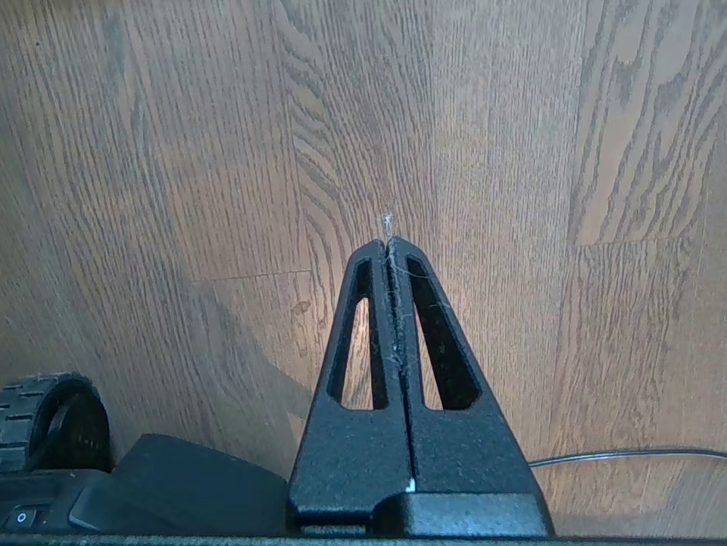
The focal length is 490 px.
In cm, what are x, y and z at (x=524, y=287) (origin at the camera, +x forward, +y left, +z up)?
(48.6, -15.8, -1.4)

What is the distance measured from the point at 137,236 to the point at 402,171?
0.261m

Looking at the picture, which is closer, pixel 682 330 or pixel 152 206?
pixel 152 206

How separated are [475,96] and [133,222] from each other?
0.333m

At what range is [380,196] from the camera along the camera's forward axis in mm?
450

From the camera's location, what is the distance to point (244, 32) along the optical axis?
39.5cm

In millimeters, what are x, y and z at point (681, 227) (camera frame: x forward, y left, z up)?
(469, -301, 43)

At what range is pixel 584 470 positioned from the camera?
1.909 feet

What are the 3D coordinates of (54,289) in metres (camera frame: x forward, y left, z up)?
(0.482, 0.315, -0.017)

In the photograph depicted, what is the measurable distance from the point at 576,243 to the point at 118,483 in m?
0.452

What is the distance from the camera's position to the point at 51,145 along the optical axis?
1.399 ft

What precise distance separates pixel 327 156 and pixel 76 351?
0.343 m

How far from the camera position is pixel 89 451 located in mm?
494

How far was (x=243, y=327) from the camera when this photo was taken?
0.504 metres

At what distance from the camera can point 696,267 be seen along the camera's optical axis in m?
0.487

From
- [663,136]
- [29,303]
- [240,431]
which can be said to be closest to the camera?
[663,136]

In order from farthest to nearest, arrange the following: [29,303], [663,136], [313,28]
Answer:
[29,303] > [663,136] > [313,28]

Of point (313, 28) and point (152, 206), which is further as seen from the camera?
point (152, 206)

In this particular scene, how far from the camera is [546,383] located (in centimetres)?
53.1

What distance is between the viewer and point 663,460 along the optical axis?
1.912 ft

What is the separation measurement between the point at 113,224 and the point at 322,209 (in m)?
0.200

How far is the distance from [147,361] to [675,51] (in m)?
0.575

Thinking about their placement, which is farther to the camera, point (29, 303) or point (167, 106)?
point (29, 303)
